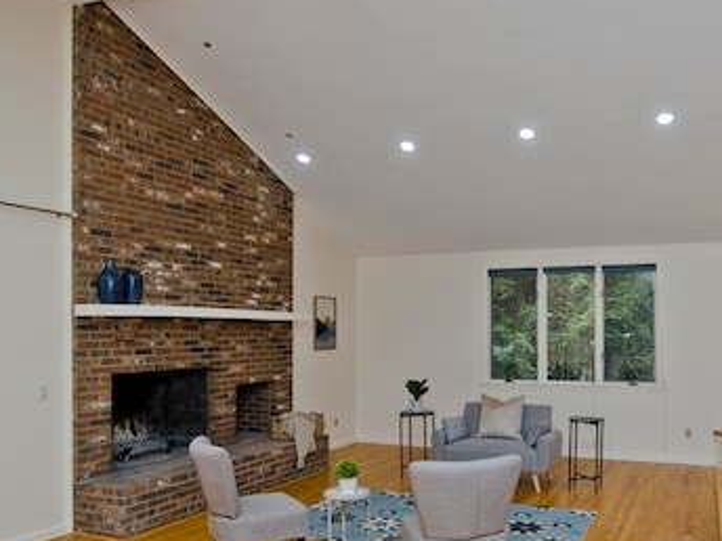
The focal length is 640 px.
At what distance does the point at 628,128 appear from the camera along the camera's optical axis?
17.1 feet

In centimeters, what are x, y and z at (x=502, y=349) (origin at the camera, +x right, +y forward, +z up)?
(181, 790, -100)

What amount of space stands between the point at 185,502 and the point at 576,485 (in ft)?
11.6

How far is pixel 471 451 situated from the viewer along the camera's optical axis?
5.82 meters

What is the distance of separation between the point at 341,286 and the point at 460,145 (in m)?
3.15

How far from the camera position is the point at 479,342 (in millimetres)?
8004

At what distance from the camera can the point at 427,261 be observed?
27.7ft

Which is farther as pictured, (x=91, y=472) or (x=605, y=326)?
(x=605, y=326)

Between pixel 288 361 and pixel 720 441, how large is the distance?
4888 mm

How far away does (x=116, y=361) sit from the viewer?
17.5 ft

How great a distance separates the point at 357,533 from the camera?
464 centimetres

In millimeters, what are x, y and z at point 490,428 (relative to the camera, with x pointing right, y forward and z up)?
(1286, 6119, -1576)

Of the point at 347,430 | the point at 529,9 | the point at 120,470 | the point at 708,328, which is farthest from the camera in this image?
the point at 347,430

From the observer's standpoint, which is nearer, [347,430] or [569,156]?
[569,156]

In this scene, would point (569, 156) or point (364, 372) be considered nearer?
point (569, 156)

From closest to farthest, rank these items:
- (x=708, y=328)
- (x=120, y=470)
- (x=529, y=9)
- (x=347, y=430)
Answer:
(x=529, y=9)
(x=120, y=470)
(x=708, y=328)
(x=347, y=430)

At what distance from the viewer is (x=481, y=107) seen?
17.7 ft

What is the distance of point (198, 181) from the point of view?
625 cm

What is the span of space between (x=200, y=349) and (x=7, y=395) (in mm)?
1712

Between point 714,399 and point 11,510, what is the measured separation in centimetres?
659

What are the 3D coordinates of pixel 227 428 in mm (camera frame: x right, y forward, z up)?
(-1273, 6393, -1570)

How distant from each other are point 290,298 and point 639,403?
164 inches

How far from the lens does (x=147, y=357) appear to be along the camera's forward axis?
556 centimetres
